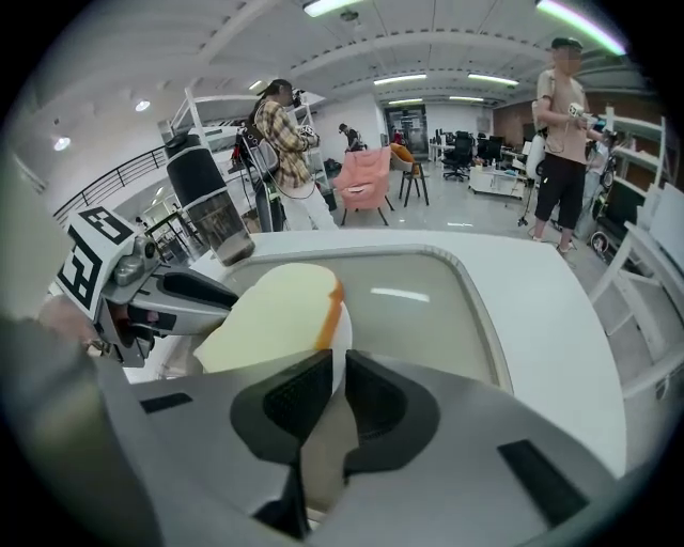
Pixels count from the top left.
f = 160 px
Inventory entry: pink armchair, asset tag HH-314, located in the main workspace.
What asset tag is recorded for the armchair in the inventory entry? HH-314
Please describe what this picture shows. Two grippers are positioned at a white table with a tray and a piece of bread, while people, chairs and desks are visible in a large workspace behind them.
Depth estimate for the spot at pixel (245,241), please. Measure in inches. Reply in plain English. 11.4 inches, roughly.
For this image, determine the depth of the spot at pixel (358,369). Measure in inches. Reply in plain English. Its depth is about 3.1 inches.
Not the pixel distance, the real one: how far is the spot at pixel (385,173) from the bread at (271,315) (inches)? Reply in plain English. Somewhere around 78.0 inches.
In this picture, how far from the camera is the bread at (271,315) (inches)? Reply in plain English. Depth: 5.0 inches.
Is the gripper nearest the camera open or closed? Nearly closed, with a narrow gap
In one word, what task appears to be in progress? Grasping
